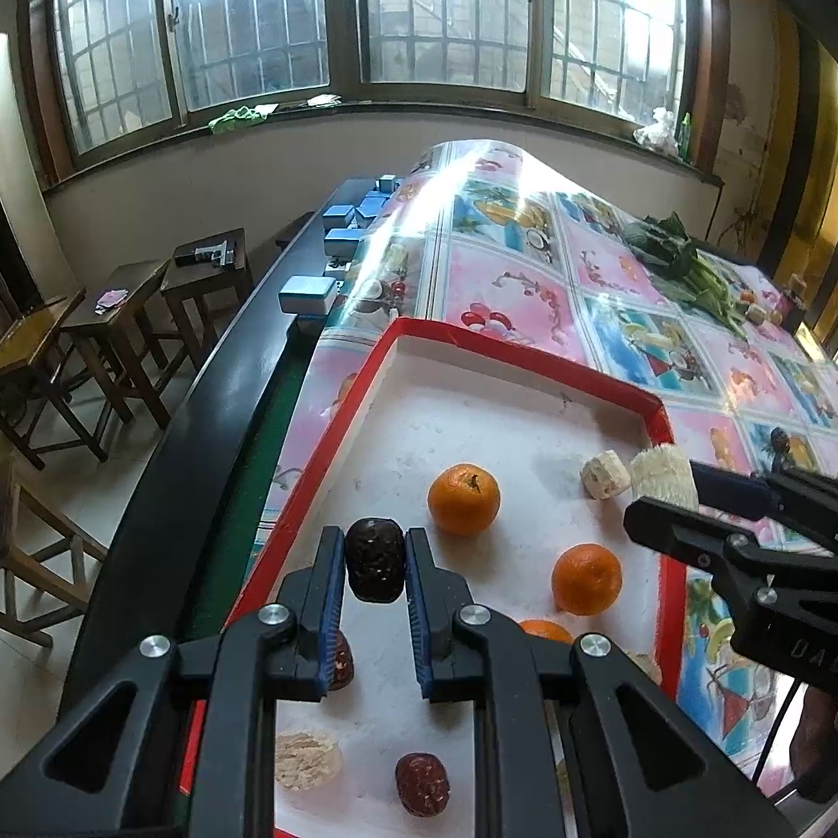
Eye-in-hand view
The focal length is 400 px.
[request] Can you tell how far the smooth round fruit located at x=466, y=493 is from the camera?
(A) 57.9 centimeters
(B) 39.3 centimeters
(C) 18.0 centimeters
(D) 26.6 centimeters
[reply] C
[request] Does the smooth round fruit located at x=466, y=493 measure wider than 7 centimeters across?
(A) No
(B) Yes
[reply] A
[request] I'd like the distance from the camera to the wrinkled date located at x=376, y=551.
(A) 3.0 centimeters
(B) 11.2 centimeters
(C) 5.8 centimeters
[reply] B
